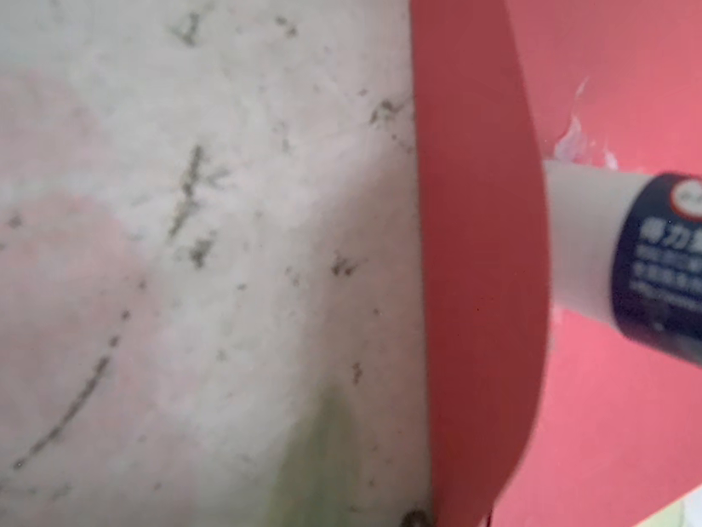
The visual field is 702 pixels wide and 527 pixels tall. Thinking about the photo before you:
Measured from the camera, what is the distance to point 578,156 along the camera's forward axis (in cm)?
10.2

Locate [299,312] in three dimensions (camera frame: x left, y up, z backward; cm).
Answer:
(0.7, -0.6, -8.4)

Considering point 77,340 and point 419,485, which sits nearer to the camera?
point 77,340

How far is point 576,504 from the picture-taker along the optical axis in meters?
0.118

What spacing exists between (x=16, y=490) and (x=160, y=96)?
0.148 ft

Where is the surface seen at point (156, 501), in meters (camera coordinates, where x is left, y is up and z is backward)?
(0.024, -0.028, -0.080)

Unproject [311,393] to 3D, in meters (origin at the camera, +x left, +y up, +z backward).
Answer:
(0.005, -0.017, -0.087)

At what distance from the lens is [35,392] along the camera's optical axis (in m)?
0.072

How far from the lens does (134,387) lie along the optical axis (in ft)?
0.251

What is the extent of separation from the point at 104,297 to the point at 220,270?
0.013 metres

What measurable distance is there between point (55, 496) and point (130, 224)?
31 mm

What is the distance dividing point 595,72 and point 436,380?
0.061m

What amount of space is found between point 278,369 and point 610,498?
85mm

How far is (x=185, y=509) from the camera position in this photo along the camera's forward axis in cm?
8.2

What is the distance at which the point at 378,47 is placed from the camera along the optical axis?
0.270 feet

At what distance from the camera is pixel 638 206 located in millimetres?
76

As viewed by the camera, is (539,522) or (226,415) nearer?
(226,415)

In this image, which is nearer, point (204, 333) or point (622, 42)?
point (204, 333)

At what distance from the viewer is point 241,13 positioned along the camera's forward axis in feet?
0.241

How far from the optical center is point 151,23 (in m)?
0.070

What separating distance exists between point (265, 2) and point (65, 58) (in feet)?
0.078
